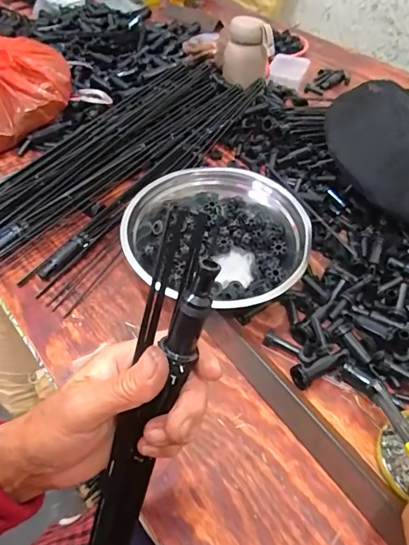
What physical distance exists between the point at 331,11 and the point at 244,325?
193.0 centimetres

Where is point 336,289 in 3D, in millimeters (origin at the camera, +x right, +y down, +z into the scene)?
(156, 19, 508)

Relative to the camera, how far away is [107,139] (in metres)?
0.65

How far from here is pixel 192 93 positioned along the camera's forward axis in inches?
28.59

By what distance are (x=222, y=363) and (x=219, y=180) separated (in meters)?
0.25

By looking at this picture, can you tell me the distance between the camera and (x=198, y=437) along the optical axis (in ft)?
1.36

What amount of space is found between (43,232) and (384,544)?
492 millimetres

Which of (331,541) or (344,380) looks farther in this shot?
(344,380)

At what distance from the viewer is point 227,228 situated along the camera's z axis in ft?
1.84

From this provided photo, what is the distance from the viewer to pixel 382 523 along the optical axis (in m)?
0.37

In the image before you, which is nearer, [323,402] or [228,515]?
[228,515]

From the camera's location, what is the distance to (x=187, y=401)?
0.26 metres

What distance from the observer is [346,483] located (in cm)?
38.7

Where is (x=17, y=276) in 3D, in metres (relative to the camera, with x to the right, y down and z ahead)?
(-0.233, 0.005, 0.532)

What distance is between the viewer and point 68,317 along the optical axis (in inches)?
19.35

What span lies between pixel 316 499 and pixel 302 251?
247mm

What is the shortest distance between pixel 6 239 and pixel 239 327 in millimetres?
313

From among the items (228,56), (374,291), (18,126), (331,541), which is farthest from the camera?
(228,56)

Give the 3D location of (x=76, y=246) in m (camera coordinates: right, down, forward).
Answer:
(-0.163, -0.033, 0.541)

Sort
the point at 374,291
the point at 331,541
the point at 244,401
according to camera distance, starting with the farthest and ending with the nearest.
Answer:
the point at 374,291, the point at 244,401, the point at 331,541

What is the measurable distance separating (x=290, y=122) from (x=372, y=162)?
217 millimetres

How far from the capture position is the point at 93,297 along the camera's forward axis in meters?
0.51

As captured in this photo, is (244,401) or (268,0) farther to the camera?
(268,0)
